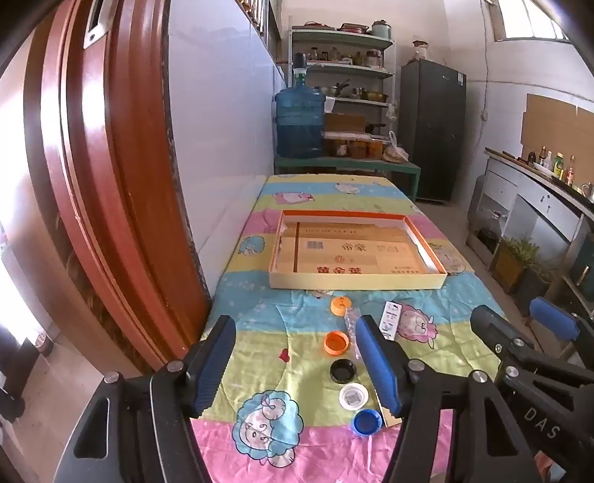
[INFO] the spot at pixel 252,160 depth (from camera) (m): 0.649
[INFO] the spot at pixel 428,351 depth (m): 0.249
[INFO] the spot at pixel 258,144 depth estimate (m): 0.738
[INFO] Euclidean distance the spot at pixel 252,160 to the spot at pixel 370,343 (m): 0.646
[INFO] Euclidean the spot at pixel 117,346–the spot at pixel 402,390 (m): 0.491
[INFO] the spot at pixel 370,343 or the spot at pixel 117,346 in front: spot at pixel 370,343
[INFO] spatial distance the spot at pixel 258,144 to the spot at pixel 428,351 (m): 0.745
